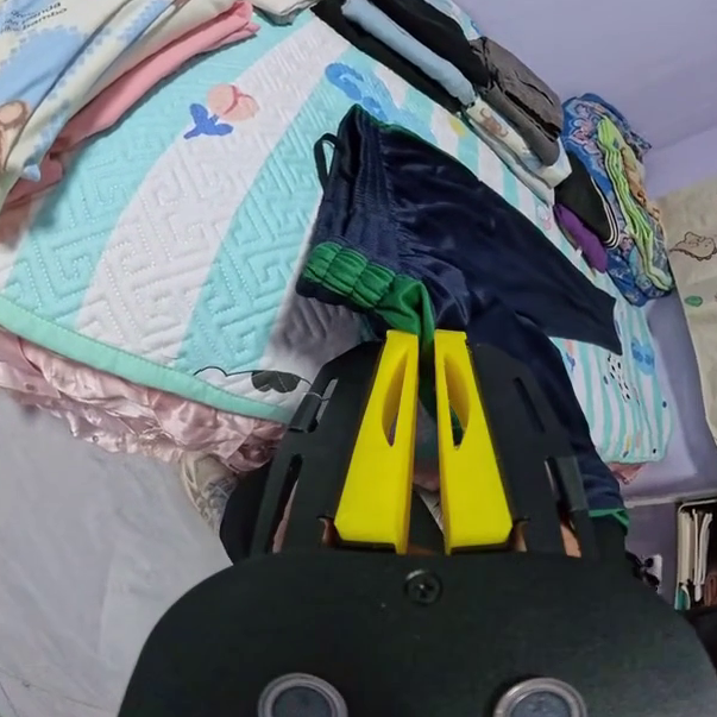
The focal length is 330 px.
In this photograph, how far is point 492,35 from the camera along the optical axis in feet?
3.583

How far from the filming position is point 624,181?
1.085 m

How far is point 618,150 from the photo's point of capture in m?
1.144

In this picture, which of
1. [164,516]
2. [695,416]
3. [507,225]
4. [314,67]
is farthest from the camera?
[695,416]

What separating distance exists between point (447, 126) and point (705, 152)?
78.43 inches

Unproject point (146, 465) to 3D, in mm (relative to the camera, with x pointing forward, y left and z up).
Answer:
(753, 542, -271)

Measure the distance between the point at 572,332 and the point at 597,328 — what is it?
233 mm

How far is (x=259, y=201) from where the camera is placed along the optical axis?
309mm

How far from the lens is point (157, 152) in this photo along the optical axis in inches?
9.80

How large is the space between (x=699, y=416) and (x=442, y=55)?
5.812 feet

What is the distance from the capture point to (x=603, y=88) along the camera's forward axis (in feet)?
3.688

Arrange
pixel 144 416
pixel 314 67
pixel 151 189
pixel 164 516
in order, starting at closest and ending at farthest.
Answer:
pixel 151 189 → pixel 144 416 → pixel 314 67 → pixel 164 516

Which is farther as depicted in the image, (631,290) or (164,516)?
(631,290)

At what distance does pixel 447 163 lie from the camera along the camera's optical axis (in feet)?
1.641

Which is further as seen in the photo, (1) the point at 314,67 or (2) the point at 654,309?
(2) the point at 654,309

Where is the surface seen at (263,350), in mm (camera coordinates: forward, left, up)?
(313, 90, 7)

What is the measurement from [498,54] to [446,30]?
32.0cm

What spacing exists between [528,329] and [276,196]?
459mm

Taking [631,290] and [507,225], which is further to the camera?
[631,290]

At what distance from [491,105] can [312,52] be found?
0.473 meters

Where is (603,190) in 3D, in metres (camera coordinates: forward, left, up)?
(1.087, -1.060, 0.744)

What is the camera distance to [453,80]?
0.556 meters

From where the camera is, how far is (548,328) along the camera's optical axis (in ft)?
2.087
